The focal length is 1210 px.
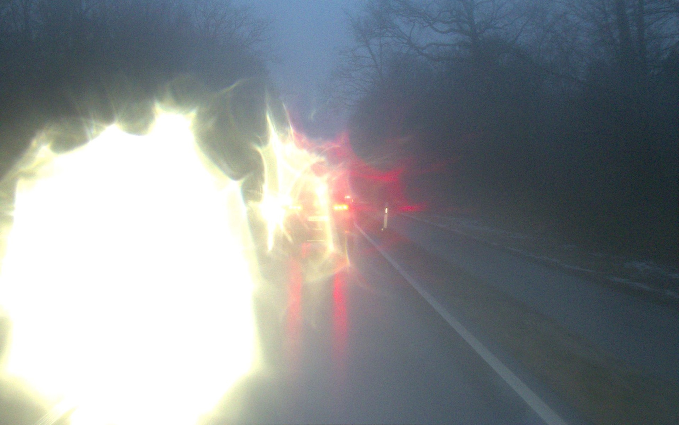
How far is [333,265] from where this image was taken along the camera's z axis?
2869 centimetres

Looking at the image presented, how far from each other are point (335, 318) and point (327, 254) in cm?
152

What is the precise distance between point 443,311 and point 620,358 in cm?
454

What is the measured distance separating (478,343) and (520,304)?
197 inches

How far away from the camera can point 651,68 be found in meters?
38.8

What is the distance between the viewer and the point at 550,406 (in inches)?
343

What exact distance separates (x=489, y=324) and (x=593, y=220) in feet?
82.7

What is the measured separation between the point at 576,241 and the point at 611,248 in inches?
157

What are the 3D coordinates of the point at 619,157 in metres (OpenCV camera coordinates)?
(9.15, -1.65, 39.34)

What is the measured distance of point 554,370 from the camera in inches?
423

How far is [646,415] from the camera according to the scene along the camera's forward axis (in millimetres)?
8717

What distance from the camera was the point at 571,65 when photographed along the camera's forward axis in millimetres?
39833

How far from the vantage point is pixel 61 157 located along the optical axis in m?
48.4

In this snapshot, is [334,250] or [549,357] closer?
[549,357]

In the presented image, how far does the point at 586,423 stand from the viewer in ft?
25.4

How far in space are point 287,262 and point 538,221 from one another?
2428cm

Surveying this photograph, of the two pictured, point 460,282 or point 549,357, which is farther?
point 460,282

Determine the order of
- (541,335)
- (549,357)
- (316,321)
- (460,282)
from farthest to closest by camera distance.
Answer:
(316,321) > (460,282) > (541,335) > (549,357)

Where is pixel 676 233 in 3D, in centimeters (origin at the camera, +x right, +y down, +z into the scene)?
(838, 61, 2996)

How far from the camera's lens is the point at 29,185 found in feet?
142

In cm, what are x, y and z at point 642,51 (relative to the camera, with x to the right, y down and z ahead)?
(990, -502, 3925)

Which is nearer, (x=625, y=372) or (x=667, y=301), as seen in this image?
(x=625, y=372)

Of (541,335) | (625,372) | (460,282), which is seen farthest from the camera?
(460,282)
